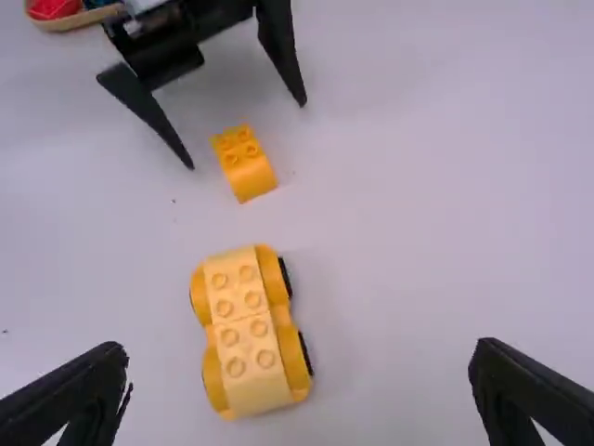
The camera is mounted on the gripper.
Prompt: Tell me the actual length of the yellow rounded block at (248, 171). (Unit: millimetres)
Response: Roughly 56 millimetres.

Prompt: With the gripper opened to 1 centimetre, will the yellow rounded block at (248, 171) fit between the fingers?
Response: No.

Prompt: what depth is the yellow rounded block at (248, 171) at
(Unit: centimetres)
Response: I'd say 26.0 centimetres.

